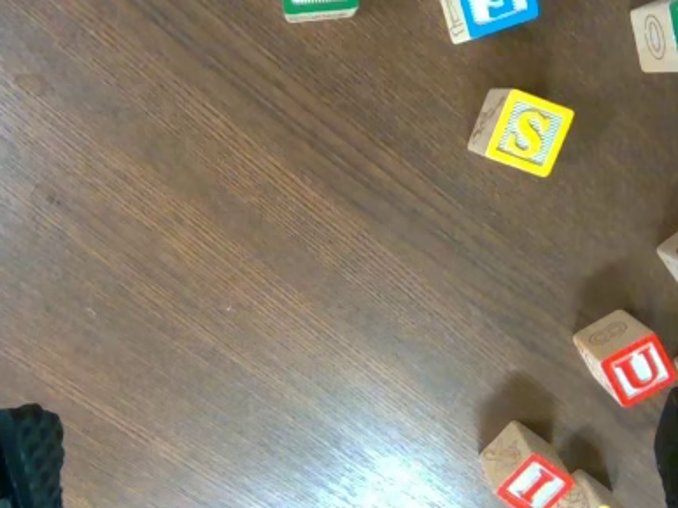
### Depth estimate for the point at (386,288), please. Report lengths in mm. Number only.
288

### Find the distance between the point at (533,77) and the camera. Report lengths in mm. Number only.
261

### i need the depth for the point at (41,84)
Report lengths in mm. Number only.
255

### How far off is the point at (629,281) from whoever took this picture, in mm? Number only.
292

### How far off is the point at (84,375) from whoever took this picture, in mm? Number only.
296

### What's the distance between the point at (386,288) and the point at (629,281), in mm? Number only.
126

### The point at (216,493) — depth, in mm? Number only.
319

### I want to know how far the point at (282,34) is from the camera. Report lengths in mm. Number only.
252

